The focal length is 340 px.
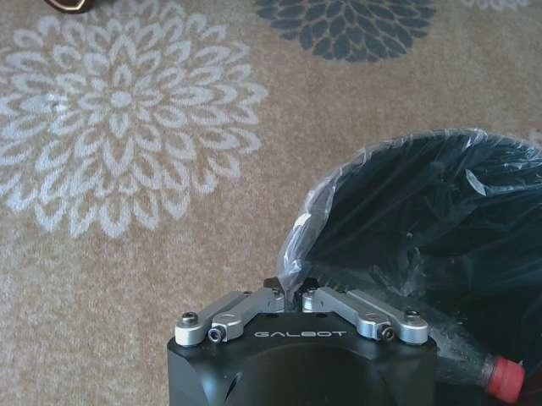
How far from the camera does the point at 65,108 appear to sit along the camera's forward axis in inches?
19.64

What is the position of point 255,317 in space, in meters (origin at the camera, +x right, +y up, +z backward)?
(-0.007, -0.048, -0.144)

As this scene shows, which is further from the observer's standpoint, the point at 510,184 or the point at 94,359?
the point at 94,359

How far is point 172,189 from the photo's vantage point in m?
0.47

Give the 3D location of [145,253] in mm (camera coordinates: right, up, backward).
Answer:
(-167, -60, -436)

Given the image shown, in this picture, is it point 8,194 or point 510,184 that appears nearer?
point 510,184

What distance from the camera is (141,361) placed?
391 mm

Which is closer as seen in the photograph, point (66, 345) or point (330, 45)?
point (66, 345)

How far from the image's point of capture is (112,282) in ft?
1.37

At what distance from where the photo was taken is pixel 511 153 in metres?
0.21

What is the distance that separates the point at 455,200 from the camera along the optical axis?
242 mm

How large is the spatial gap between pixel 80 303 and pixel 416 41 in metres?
0.70

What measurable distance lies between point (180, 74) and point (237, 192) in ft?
0.75

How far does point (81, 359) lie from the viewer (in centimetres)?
38.6

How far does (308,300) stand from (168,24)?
58.2 cm

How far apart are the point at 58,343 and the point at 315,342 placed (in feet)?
1.30

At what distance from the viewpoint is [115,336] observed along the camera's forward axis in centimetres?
39.8

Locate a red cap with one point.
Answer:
[500,377]
